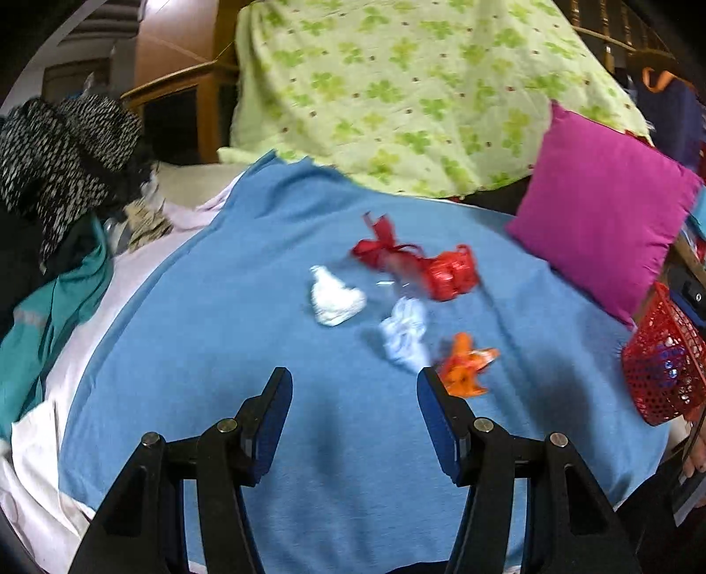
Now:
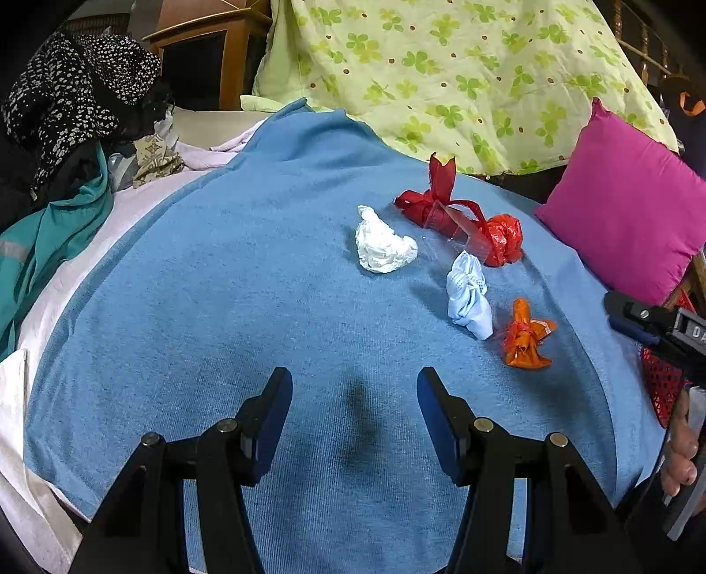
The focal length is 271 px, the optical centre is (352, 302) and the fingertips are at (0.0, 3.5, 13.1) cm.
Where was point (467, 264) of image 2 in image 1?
[406, 309]
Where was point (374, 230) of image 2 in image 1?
[325, 287]
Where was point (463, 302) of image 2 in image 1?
[396, 347]
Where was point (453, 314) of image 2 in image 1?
[390, 356]
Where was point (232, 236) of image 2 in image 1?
[215, 300]
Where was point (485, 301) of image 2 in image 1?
[417, 342]
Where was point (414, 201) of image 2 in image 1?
[367, 250]
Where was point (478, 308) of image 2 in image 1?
[411, 350]
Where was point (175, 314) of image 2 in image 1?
[174, 369]
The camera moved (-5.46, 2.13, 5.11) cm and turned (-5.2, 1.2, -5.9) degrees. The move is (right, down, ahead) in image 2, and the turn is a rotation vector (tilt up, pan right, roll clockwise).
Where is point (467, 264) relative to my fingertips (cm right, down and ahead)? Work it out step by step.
Same point in image 1: (406, 309)
Lens distortion: too large to triangulate
Estimated depth ~ 22.2 cm
Right of the camera ~ 10.1 cm
Down from the camera ~ -3.4 cm
From the fingertips = (right, down, depth) - fingertips = (10.1, -3.4, 22.2) - (0.0, 3.5, 13.1) = (10.1, -6.9, 9.1) cm
Between the fingers? no
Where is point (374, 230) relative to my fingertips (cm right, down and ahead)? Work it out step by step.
Same point in image 1: (325, 287)
Lens distortion: small
Without the rotation = (325, 287) rotated by (5.2, -1.2, 5.9) degrees = (322, 259)
Disparity in x = 322 - 374 = -52 px
Pixels from centre = 322 - 352 = -30 px
Depth = (focal length * move right - pixels from centre * move ahead) / disparity = (271 * (-5.46) - (-30) * 5.11) / (-52) = (-1479.66 - (-153.3)) / (-52) = -1326.36 / (-52) = 25.5 cm
Right of the camera ~ 2.2 cm
Down from the camera ~ -7.1 cm
From the fingertips = (right, down, depth) - fingertips = (2.2, -7.1, 25.5) - (0.0, 3.5, 13.1) = (2.2, -10.6, 12.4) cm
Between the fingers? no
